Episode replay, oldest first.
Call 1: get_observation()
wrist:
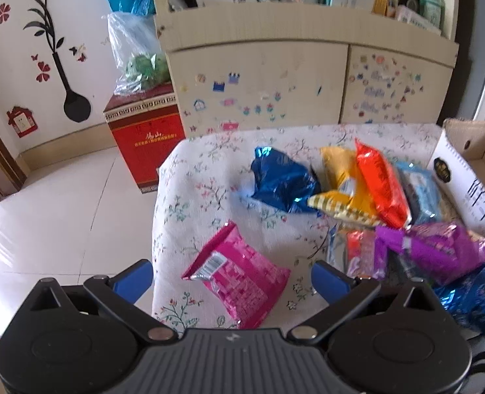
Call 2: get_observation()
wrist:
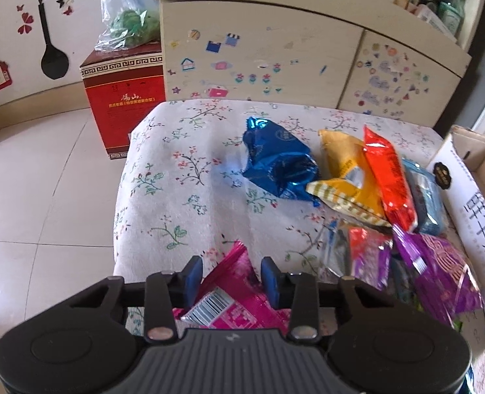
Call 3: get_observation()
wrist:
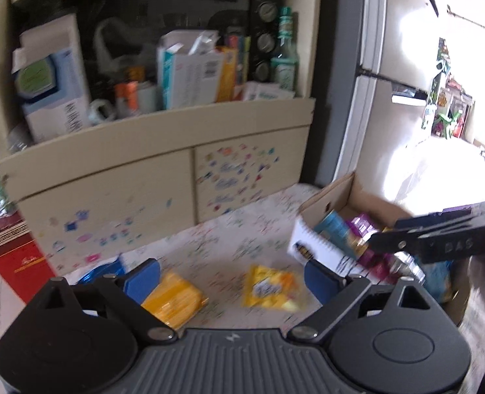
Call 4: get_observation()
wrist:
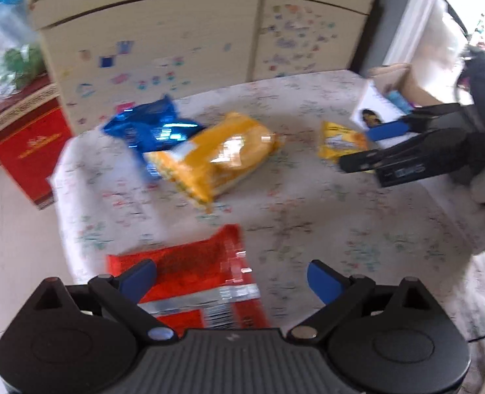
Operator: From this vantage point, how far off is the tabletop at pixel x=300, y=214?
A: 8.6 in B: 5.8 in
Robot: A
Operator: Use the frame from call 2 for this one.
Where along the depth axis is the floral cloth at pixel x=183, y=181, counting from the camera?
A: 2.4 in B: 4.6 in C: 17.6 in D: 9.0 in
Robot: D
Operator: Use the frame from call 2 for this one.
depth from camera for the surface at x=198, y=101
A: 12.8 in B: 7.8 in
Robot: A
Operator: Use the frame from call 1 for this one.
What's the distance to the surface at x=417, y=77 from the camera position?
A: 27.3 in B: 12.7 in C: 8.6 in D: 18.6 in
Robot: B
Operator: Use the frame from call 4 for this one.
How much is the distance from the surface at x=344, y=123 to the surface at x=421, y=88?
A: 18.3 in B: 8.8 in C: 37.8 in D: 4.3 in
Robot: B
